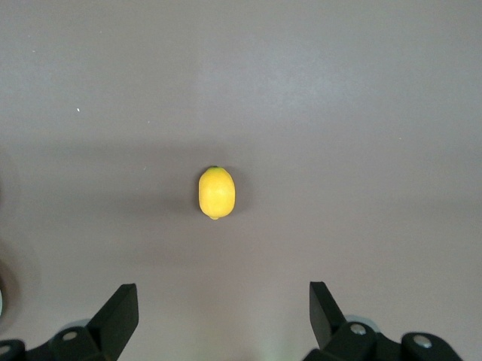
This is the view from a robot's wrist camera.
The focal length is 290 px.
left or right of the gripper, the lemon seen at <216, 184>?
It's left for the lemon seen at <216, 184>.
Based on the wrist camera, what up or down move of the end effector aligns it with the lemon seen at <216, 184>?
Nudge it 19 millimeters up.
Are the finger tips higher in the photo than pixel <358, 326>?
Yes.
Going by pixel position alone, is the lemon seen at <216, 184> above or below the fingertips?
In the 2D image, the lemon seen at <216, 184> is above the fingertips.
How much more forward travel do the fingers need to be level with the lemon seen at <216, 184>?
Around 310 millimeters to go.
